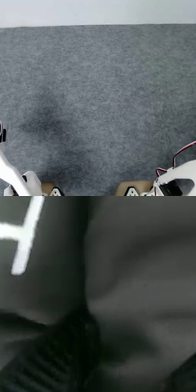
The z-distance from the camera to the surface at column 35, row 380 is 3.9 inches.
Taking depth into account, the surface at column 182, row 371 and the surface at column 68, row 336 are 1.3 inches apart.
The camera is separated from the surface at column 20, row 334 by 5.1 inches.
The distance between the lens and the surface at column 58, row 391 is 3.8 inches.
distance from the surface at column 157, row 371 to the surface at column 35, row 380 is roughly 1.2 inches
